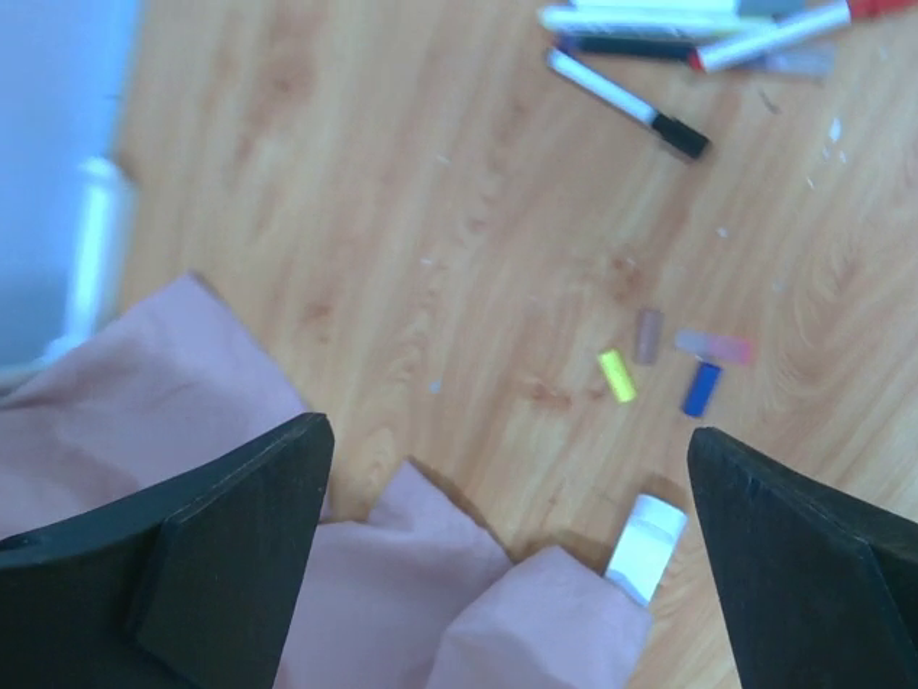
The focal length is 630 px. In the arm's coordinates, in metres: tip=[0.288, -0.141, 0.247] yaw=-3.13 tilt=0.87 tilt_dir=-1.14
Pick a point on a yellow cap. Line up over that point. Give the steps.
Yellow cap: at (611, 361)
Where the gripper would land: (683, 353)
Gap right in the picture ≈ -0.039 m
Gap up in the picture ≈ -0.006 m
Picture right, in the arm's axes = (cos(yaw), sin(yaw)) = (cos(-3.13), sin(-3.13)) = (-1.000, -0.012)
Picture up, in the arm's axes = (-sin(yaw), cos(yaw)) = (0.012, -1.000)
Move = gap right × picture right + gap up × picture up = -0.039 × (-1.000, -0.012) + (-0.006) × (0.012, -1.000) = (0.039, 0.006) m
Target = tip + move = (0.288, -0.141) + (0.039, 0.006) = (0.327, -0.135) m
Distance to move = √(0.039² + 0.006²) = 0.039 m
Lined up before moving (within 0.02 m)? 0.039 ≥ 0.02, so no
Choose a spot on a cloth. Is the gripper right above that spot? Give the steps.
Cloth: at (427, 621)
Where the gripper would land: (683, 353)
Gap right in the picture ≈ -0.158 m
Gap up in the picture ≈ -0.192 m
Picture right, in the arm's axes = (cos(yaw), sin(yaw)) = (cos(-3.13), sin(-3.13)) = (-1.000, -0.012)
Picture up, in the arm's axes = (-sin(yaw), cos(yaw)) = (0.012, -1.000)
Move = gap right × picture right + gap up × picture up = -0.158 × (-1.000, -0.012) + (-0.192) × (0.012, -1.000) = (0.156, 0.194) m
Target = tip + move = (0.288, -0.141) + (0.156, 0.194) = (0.444, 0.053) m
Distance to move = √(0.156² + 0.194²) = 0.249 m
Lined up (within 0.02 m)? 0.249 ≥ 0.02, so no
